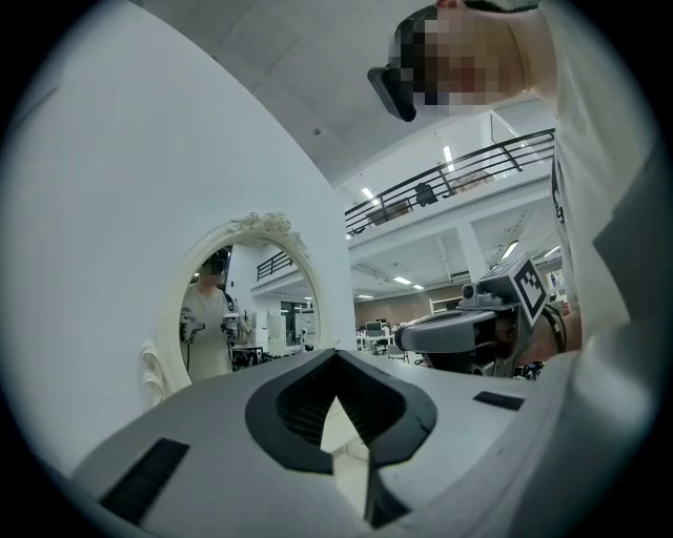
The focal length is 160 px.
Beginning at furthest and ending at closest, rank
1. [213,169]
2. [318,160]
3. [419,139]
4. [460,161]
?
[318,160] → [419,139] → [460,161] → [213,169]

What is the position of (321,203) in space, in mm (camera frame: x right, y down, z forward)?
(-87, -363, 834)

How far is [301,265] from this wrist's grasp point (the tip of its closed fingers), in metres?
0.533

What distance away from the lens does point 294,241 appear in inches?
22.35

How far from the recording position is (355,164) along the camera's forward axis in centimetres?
390.3

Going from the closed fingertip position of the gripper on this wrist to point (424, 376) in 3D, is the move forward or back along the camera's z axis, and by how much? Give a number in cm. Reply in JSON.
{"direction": "back", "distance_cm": 4.9}

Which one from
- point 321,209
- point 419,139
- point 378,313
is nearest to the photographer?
point 321,209

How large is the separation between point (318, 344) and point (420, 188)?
357.6 centimetres

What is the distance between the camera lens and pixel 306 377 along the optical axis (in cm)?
7.1

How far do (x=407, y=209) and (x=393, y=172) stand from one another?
195.9 centimetres

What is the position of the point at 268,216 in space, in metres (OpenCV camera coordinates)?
(-0.225, -0.172, 0.486)

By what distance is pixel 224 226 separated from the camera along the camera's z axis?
0.381 metres

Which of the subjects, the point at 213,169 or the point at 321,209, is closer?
the point at 213,169

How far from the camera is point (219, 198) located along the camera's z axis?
0.392m

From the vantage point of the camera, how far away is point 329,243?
78.0 centimetres

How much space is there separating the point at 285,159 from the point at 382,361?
2.995 feet

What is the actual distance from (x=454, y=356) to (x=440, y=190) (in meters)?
3.515

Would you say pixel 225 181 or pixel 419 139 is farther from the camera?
pixel 419 139

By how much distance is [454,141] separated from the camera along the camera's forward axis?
2.963m

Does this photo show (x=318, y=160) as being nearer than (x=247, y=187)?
No

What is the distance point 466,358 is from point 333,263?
2.188ft

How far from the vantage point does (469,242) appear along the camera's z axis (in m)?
1.894

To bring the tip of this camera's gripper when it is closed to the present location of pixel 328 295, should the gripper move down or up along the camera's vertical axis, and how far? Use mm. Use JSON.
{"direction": "down", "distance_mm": 58}

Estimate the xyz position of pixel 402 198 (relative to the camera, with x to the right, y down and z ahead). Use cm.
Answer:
(140.3, -153.3, 311.3)

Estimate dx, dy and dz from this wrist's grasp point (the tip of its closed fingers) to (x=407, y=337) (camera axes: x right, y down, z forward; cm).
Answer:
(6.2, 1.5, 3.3)

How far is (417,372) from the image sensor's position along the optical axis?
0.067m

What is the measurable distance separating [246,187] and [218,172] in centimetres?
11.0
